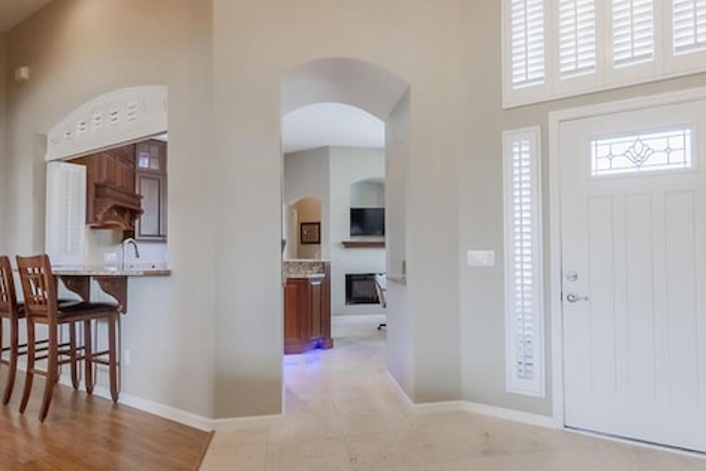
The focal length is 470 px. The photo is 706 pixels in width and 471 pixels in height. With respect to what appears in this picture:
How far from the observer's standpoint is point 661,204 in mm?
2559

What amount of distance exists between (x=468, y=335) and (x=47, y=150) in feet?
14.2

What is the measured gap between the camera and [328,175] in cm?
826

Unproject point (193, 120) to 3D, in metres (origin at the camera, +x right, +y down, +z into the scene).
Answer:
(-1.09, -0.80, 3.37)

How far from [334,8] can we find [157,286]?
2.39 m

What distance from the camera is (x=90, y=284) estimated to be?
4195 mm

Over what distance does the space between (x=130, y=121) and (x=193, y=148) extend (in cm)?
90

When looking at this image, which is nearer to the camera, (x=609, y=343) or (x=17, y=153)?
(x=609, y=343)

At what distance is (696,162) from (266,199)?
2.65m

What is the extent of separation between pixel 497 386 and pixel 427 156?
1.73 m

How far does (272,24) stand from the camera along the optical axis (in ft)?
10.8

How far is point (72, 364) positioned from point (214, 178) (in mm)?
1998

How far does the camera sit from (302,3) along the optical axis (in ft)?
10.9

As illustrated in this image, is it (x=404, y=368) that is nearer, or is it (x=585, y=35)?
(x=585, y=35)

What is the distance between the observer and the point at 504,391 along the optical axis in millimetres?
3156

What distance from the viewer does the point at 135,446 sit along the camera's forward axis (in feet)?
9.68

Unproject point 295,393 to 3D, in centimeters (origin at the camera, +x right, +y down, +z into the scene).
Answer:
(-46, 131, 391)

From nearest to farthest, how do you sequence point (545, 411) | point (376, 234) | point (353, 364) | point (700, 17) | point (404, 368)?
point (700, 17)
point (545, 411)
point (404, 368)
point (353, 364)
point (376, 234)

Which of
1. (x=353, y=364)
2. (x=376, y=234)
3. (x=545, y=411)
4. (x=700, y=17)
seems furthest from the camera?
(x=376, y=234)

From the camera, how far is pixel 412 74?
3.40 m

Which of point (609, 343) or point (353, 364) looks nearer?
point (609, 343)

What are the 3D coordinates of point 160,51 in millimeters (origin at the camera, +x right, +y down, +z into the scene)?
(-1403, -1360, 3609)

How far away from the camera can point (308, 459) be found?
8.73ft
